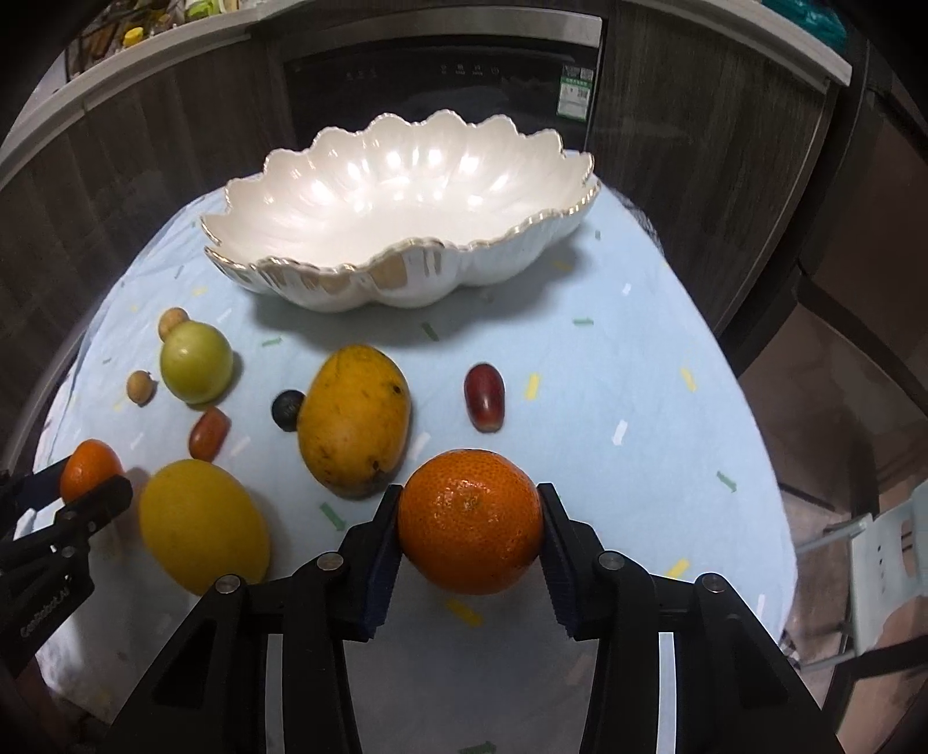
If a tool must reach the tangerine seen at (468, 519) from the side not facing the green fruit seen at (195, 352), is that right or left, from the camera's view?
right
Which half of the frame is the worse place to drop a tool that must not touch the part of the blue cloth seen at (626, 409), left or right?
right
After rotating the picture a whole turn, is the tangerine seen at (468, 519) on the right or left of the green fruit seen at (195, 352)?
right
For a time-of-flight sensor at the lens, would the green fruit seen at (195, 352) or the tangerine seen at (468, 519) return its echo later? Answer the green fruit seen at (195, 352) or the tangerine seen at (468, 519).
the green fruit
